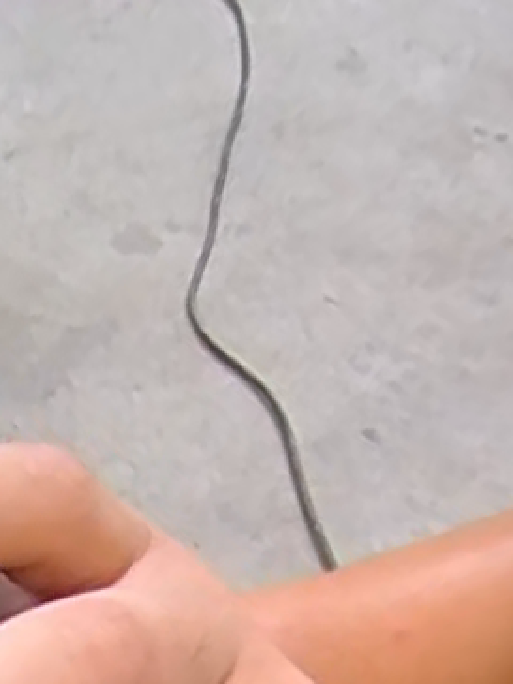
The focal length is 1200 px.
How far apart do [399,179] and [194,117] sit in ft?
0.778

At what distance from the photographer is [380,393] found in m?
1.020

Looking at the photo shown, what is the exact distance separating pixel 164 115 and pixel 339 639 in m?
1.091

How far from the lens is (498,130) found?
50.49 inches

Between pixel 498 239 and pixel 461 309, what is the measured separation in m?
0.112

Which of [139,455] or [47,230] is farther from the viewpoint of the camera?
[47,230]

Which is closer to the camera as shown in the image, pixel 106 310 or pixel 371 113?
pixel 106 310

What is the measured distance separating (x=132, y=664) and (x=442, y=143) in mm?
1154

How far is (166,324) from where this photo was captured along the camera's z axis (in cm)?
106.3

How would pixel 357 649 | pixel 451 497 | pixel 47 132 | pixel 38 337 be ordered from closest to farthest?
1. pixel 357 649
2. pixel 451 497
3. pixel 38 337
4. pixel 47 132

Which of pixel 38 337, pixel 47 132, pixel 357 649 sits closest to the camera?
pixel 357 649

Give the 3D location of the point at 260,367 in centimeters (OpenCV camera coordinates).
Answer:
(0.3, 2.2, 103.1)

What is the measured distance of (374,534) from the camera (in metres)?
0.905

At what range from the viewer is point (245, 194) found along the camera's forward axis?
1.175m

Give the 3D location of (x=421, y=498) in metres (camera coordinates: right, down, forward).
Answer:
(0.130, 0.123, 0.937)

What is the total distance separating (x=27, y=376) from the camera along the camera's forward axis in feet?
3.345

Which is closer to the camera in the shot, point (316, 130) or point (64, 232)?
point (64, 232)

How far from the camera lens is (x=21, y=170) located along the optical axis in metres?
1.207

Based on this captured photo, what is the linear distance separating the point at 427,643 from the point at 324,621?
25 mm

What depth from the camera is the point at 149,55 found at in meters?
1.398

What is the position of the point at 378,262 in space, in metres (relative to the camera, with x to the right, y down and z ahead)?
(0.113, -0.073, 1.133)

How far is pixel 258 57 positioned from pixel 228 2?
9.5 centimetres

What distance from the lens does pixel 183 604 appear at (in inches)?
6.24
